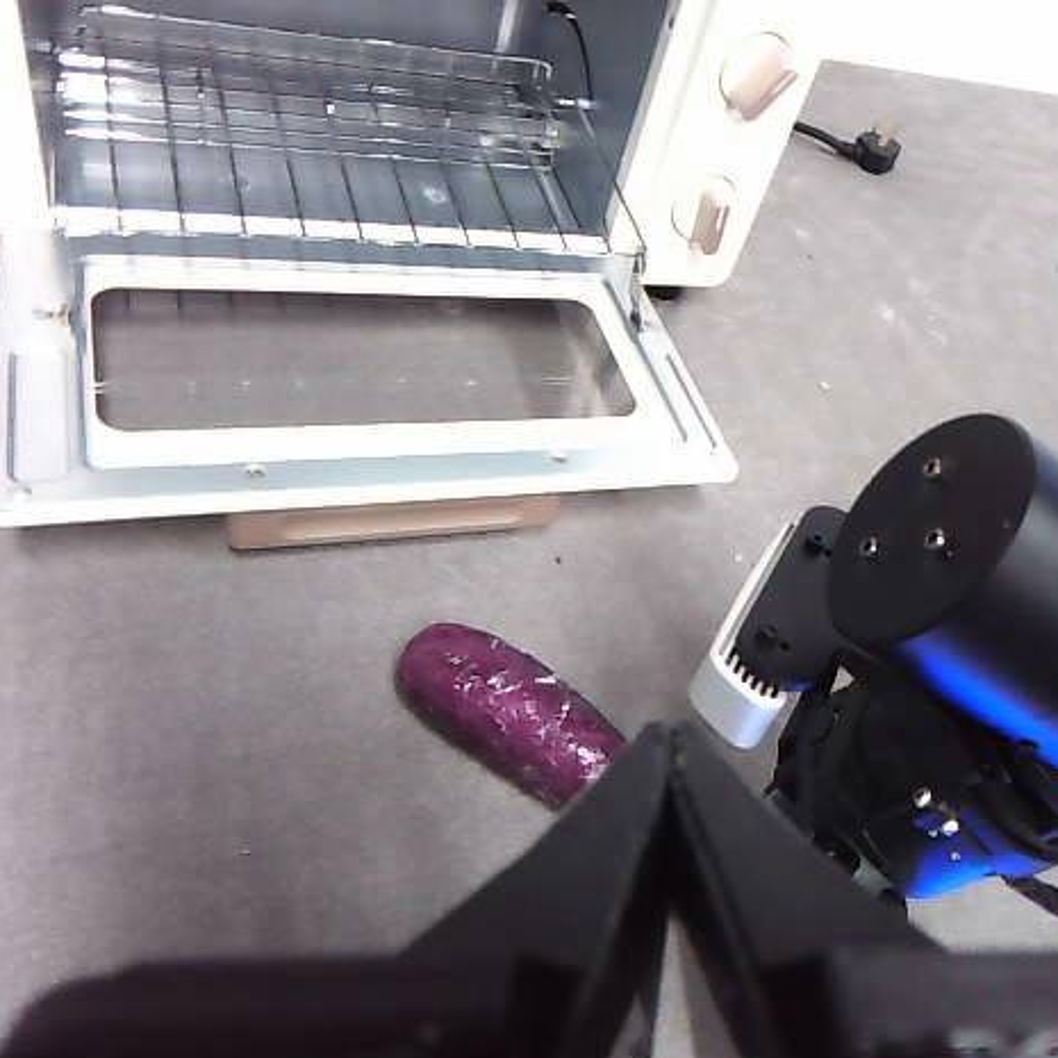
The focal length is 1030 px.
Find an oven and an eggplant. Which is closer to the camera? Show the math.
Oven: at (697, 94), depth ≈ 48.4 cm
Eggplant: at (503, 713), depth ≈ 38.2 cm
Compare the depths: 38.2 < 48.4
Closer to the camera: eggplant
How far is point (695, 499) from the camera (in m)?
0.520
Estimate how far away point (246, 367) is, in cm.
48.6
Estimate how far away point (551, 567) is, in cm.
46.6
